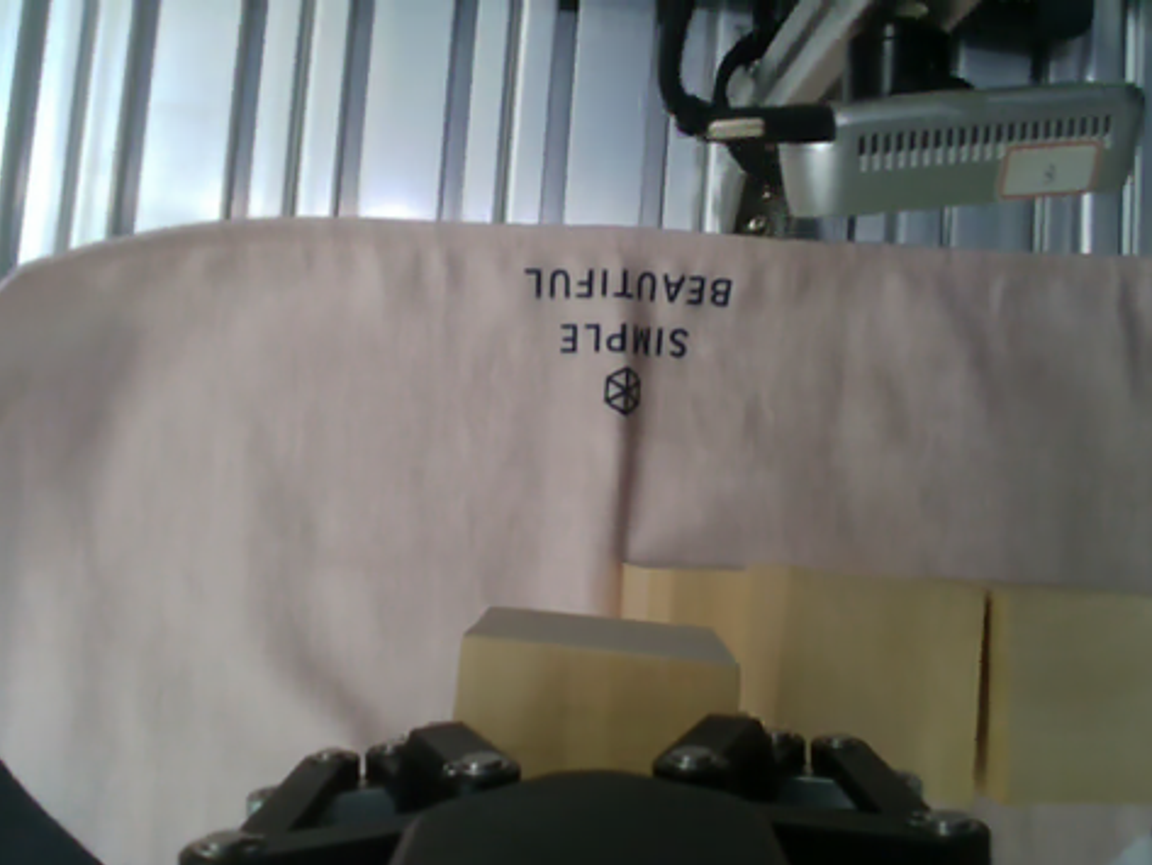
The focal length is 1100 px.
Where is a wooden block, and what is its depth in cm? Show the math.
Pixel: (1089, 646)
Endpoints: (1086, 593), (1086, 802)
Apparent size = 802 - 593 = 209 px
Physical size ~ 5.9 cm
Distance = focal length * physical size / apparent size = 1100 * 5.9 / 209 = 31.1 cm
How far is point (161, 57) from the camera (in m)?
0.42
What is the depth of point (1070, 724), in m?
0.32
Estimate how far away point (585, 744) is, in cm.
18.4
